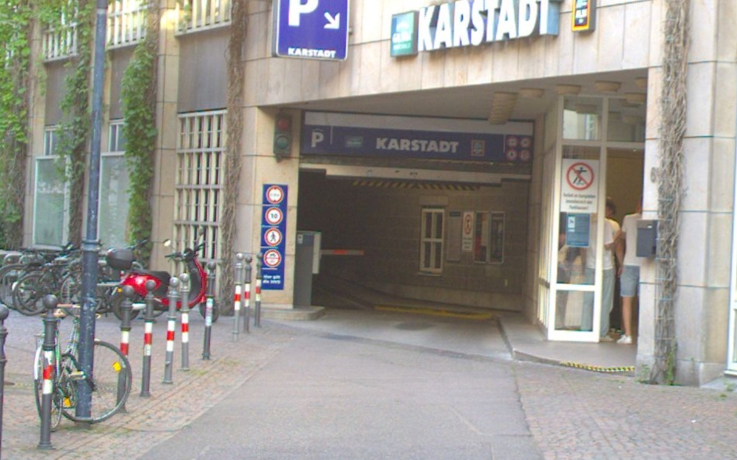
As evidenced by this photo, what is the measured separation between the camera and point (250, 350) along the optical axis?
3186 cm

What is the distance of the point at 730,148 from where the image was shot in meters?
26.7

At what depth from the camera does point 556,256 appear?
134 feet

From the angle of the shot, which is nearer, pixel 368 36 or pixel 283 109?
pixel 368 36

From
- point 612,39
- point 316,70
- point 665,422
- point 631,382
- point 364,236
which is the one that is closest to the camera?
point 665,422

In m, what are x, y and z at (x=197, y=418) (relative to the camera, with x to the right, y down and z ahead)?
(-1.43, 1.57, 22.53)

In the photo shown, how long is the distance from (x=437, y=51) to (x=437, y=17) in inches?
17.1

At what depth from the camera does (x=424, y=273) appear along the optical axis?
49.4 metres

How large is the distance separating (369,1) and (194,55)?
395 inches

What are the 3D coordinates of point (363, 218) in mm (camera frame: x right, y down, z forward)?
(-93, -215, 52921)

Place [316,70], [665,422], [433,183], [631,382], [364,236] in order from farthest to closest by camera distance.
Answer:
[364,236], [433,183], [316,70], [631,382], [665,422]

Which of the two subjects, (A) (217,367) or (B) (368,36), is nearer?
(A) (217,367)

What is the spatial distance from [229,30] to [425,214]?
20.9 feet

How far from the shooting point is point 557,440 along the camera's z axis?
63.9 feet

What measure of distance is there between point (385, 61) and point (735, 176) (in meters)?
10.8

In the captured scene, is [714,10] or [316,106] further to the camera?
[316,106]

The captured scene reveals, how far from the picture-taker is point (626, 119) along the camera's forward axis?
3350 cm

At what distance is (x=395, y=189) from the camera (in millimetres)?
51300

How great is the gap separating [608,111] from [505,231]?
1231 centimetres

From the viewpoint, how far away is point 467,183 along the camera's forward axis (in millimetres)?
42228

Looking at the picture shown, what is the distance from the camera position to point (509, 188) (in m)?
45.7

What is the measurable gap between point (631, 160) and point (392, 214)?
709 inches

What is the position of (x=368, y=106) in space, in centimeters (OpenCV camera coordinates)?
(0, -185, 4012)
